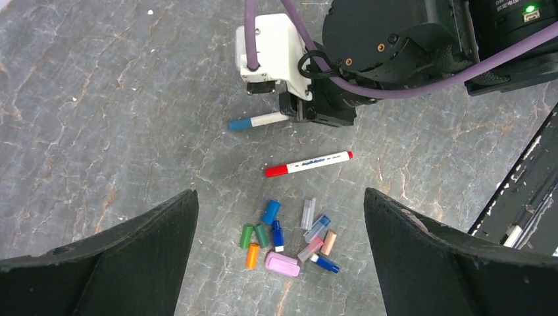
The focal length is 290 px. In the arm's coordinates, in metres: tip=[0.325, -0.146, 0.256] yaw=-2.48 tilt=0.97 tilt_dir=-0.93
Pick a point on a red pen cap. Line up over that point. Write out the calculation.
Red pen cap: at (279, 170)
Where the gripper would land: (276, 188)
Error right in the image ≈ 0.006 m
Error up in the image ≈ 0.024 m
Image right, in the arm's axes = (cos(yaw), sin(yaw)) = (cos(-2.48), sin(-2.48)) = (-0.789, -0.614)
Image up, in the arm's axes = (-sin(yaw), cos(yaw)) = (0.614, -0.789)
Move = error right * image right + error up * image up = 0.006 * (-0.789, -0.614) + 0.024 * (0.614, -0.789) = (0.010, -0.023) m
Goal = tip + move = (0.325, -0.146) + (0.010, -0.023) = (0.335, -0.169) m
Length of the move = sqrt(0.010^2 + (-0.023)^2) = 0.025 m
Lined up already (within 0.02 m)? 0.025 >= 0.02, so no
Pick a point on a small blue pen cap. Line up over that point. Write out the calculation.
Small blue pen cap: at (272, 210)
Where the gripper would land: (276, 188)
Error right in the image ≈ -0.006 m
Error up in the image ≈ -0.029 m
Image right, in the arm's axes = (cos(yaw), sin(yaw)) = (cos(-2.48), sin(-2.48)) = (-0.789, -0.614)
Image up, in the arm's axes = (-sin(yaw), cos(yaw)) = (0.614, -0.789)
Move = error right * image right + error up * image up = -0.006 * (-0.789, -0.614) + (-0.029) * (0.614, -0.789) = (-0.013, 0.027) m
Goal = tip + move = (0.325, -0.146) + (-0.013, 0.027) = (0.312, -0.119) m
Length of the move = sqrt((-0.013)^2 + 0.027^2) = 0.030 m
Lined up already (within 0.02 m)? 0.030 >= 0.02, so no
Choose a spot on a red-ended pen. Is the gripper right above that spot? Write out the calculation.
Red-ended pen: at (339, 157)
Where the gripper would land: (276, 188)
Error right in the image ≈ 0.090 m
Error up in the image ≈ 0.042 m
Image right, in the arm's axes = (cos(yaw), sin(yaw)) = (cos(-2.48), sin(-2.48)) = (-0.789, -0.614)
Image up, in the arm's axes = (-sin(yaw), cos(yaw)) = (0.614, -0.789)
Move = error right * image right + error up * image up = 0.090 * (-0.789, -0.614) + 0.042 * (0.614, -0.789) = (-0.045, -0.088) m
Goal = tip + move = (0.325, -0.146) + (-0.045, -0.088) = (0.280, -0.234) m
Length of the move = sqrt((-0.045)^2 + (-0.088)^2) = 0.099 m
Lined up (within 0.02 m)? 0.099 >= 0.02, so no
